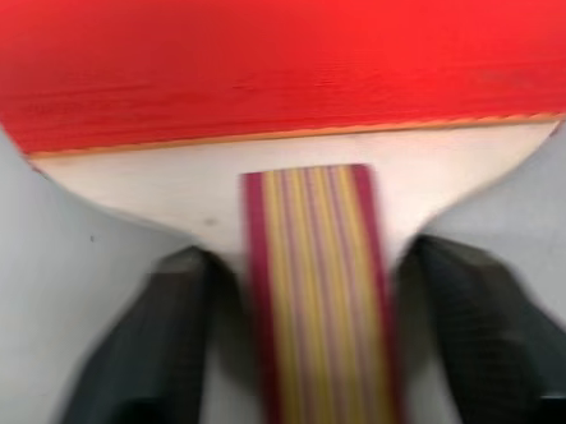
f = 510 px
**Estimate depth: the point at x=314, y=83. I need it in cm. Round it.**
The depth is 10 centimetres.

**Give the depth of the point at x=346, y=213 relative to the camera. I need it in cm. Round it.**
Estimated at 9 centimetres.

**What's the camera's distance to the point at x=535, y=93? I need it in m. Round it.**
Around 0.10 metres.

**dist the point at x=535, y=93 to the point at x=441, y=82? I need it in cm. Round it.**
Best guess: 2 centimetres.

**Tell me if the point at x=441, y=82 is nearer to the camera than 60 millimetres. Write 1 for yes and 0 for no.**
0

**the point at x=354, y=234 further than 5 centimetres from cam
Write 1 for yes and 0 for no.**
1

